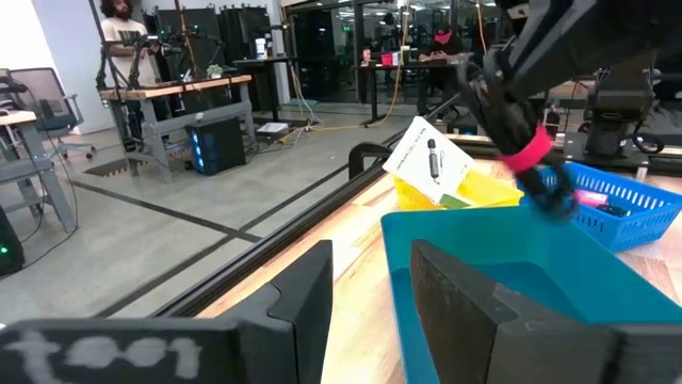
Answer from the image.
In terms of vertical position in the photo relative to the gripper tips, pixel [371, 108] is further up.
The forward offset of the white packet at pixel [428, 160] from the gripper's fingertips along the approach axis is 37.6 centimetres.
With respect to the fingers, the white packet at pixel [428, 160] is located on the right.
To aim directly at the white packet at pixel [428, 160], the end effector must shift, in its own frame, down.
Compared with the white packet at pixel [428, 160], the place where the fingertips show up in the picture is lower.
